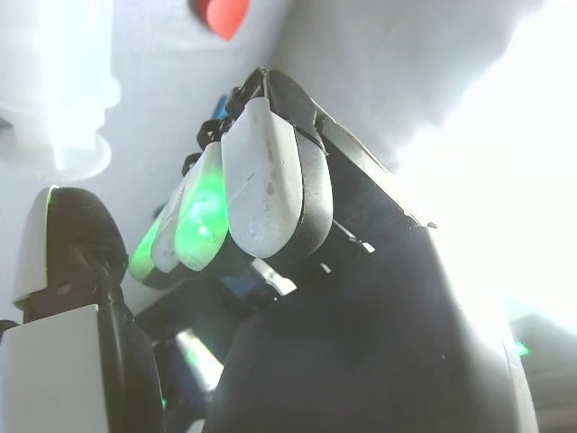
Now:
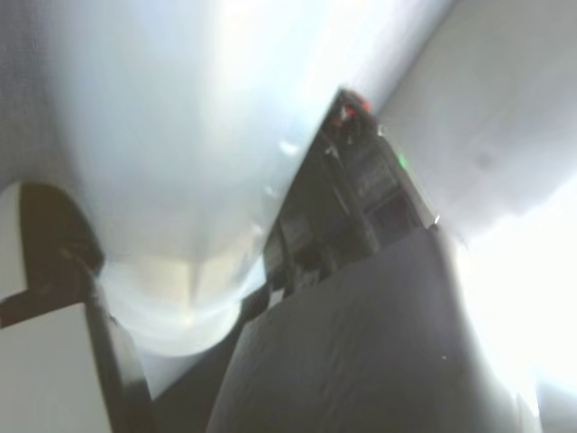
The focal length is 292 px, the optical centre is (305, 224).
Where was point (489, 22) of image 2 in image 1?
out of view
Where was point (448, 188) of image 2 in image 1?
[364, 95]
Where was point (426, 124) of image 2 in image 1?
[341, 25]
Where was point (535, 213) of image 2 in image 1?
[441, 120]
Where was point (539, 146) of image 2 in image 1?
[443, 48]
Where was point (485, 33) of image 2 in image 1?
out of view
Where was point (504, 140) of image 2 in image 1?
[411, 42]
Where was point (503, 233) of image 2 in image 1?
[414, 142]
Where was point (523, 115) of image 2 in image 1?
[427, 14]
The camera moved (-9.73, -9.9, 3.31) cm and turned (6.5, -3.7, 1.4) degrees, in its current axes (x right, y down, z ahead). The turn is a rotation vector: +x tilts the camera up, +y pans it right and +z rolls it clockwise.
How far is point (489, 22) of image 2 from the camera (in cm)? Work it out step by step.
Same point in image 1: out of view, so can't triangulate
Estimated depth ≈ 34.2 cm
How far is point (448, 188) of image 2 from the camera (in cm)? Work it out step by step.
Same point in image 1: (364, 95)
Lens distortion: small
With the camera's turn undone = (364, 95) rotated by (-6.5, 3.7, -1.4) degrees = (378, 130)
Disparity in x = 378 - 448 = -70 px
Pixels from centre = 378 - 305 = 73 px
Depth = (focal length · move right - pixels from centre · move ahead) / disparity = (292 · (-9.73) - 73 · 3.31) / (-70) = (-2841.16 - 241.63) / (-70) = -3082.79 / (-70) = 44.0 cm
